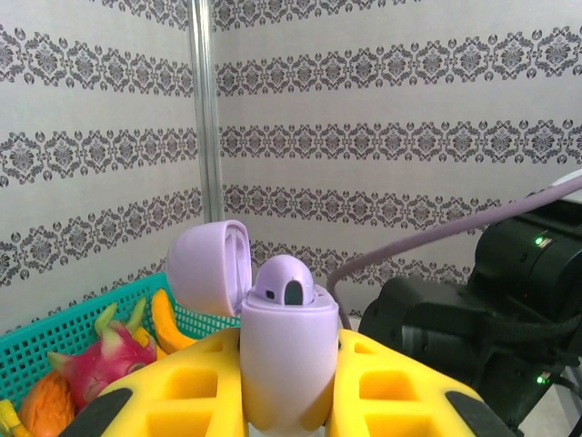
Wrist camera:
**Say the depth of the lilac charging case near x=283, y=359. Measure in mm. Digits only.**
66

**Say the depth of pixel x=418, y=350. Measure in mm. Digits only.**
204

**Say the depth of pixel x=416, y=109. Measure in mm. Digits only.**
644

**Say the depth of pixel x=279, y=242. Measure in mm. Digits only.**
834

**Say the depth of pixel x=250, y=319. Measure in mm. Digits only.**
68

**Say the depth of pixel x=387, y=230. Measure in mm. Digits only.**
719

